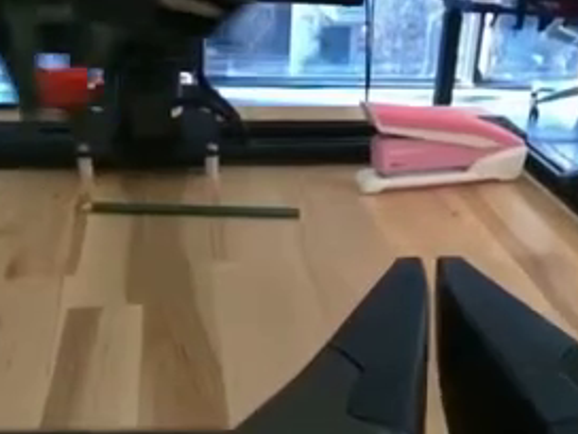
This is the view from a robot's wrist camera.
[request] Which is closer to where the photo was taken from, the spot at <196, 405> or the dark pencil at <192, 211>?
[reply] The spot at <196, 405>
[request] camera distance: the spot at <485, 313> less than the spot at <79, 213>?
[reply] Yes
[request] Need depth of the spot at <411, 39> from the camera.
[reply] 334.4 centimetres
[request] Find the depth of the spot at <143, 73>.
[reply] 61.5 centimetres
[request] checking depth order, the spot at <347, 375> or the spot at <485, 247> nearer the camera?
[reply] The spot at <347, 375>
